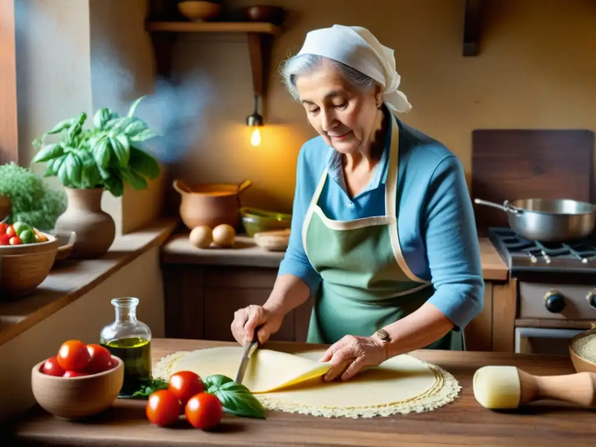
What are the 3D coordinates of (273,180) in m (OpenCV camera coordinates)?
(-0.10, -0.18, 3.04)

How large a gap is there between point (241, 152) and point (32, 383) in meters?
1.94

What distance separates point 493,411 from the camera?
127 cm

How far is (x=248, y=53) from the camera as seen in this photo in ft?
9.67

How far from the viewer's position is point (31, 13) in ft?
7.45

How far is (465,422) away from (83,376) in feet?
2.07

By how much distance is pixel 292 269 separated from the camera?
1.82m

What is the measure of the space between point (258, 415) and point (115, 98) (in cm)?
153

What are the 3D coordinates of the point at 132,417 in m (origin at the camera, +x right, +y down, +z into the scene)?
(-0.28, 0.33, 1.23)

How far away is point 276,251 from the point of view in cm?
255

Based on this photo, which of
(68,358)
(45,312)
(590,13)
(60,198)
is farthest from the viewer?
(590,13)

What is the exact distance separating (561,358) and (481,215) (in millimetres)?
1512

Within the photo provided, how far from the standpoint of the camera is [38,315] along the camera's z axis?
148 centimetres

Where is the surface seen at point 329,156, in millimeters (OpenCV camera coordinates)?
(76, -164, 1779)

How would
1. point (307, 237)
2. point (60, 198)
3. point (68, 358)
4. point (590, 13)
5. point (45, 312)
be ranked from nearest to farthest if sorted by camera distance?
point (68, 358)
point (45, 312)
point (307, 237)
point (60, 198)
point (590, 13)

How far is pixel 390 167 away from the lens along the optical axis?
1686 mm

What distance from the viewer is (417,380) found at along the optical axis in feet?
4.62

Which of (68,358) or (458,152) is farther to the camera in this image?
(458,152)

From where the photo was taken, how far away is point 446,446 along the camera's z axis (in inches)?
44.5

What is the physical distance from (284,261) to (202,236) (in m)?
0.76

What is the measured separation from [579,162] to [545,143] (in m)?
0.16

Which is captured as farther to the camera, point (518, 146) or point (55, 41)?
point (518, 146)

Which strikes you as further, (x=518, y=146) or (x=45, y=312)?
(x=518, y=146)
